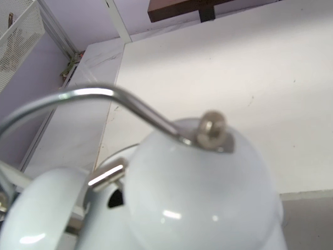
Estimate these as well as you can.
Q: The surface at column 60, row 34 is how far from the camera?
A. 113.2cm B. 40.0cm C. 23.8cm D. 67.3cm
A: D
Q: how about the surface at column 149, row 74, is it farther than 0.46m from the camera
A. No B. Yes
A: A
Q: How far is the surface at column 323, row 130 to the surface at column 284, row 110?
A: 2.8cm
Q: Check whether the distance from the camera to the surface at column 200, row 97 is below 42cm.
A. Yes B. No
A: A
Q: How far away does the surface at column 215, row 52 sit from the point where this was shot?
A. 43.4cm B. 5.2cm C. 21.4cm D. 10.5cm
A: C
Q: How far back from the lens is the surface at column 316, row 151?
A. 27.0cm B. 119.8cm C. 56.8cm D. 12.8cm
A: D
